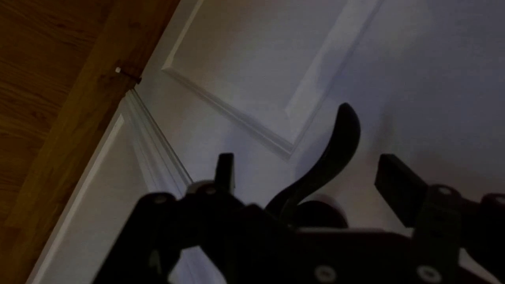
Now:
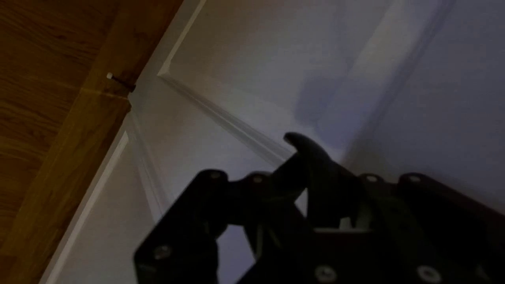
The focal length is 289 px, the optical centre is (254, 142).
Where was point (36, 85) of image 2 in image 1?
[38, 70]
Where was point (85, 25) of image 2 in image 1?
[83, 15]
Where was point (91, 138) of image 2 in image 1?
[89, 120]
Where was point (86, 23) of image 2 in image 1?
[85, 13]
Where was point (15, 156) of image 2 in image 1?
[19, 135]
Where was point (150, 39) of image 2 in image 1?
[143, 29]
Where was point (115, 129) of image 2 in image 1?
[111, 113]
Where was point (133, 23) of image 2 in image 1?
[127, 14]
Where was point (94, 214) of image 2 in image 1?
[93, 188]
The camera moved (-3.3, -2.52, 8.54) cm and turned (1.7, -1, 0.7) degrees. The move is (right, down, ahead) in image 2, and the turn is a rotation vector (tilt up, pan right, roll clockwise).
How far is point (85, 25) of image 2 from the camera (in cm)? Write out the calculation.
In image 1: (83, 15)
Lens distortion: small
Without the rotation = (83, 15) rotated by (-1.7, 1, -0.7) degrees = (90, 28)
Parallax in x = 90 - 85 = 5 px, too small to triangulate
Depth ≈ 79.2 cm
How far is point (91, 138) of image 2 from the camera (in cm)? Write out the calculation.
In image 1: (89, 120)
Lens distortion: small
Without the rotation = (89, 120) rotated by (-1.7, 1, -0.7) degrees = (96, 131)
Parallax in y = 131 - 138 = -7 px, too small to triangulate
Depth ≈ 89.1 cm
